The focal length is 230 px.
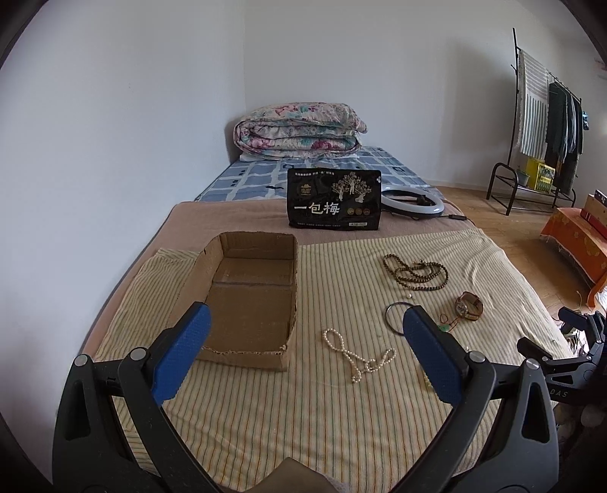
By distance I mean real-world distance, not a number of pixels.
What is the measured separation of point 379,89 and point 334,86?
349 millimetres

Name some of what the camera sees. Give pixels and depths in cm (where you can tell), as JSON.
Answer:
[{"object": "pearl strand", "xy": [354, 355]}, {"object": "single cardboard box", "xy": [250, 303], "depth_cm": 37.6}, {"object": "bangle", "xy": [394, 315]}]

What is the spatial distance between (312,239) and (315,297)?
0.189 metres

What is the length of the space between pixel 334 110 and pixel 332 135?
0.146m

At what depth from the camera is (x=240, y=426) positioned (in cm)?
20.8

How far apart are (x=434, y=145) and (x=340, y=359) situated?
1964mm

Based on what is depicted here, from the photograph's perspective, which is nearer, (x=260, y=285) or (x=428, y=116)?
(x=260, y=285)

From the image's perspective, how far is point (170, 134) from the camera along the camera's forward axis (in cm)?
62.1

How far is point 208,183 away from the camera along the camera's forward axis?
0.982m

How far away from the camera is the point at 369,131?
1.620m

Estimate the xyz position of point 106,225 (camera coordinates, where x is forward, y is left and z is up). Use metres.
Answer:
(0.379, 0.440, 0.031)

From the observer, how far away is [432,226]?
60.1 centimetres

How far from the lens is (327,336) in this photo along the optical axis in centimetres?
32.7

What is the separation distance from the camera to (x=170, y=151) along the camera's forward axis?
25.17 inches

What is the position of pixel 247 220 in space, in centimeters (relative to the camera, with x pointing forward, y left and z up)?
(63.5, 15.7, 5.0)

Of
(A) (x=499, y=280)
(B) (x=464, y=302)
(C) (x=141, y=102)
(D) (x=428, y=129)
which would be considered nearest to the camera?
(B) (x=464, y=302)

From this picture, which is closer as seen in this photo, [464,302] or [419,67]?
[464,302]

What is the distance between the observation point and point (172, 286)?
0.404 m
